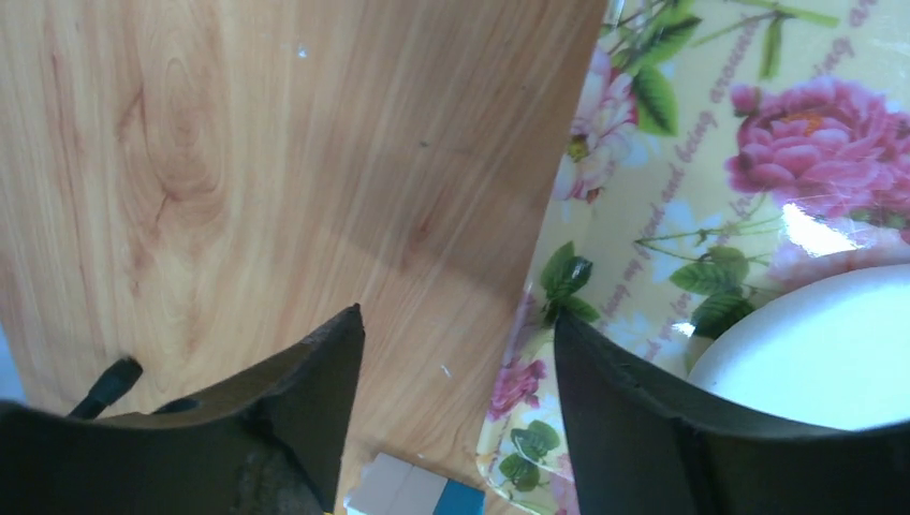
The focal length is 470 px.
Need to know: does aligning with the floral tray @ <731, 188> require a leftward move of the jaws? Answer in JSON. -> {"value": false}
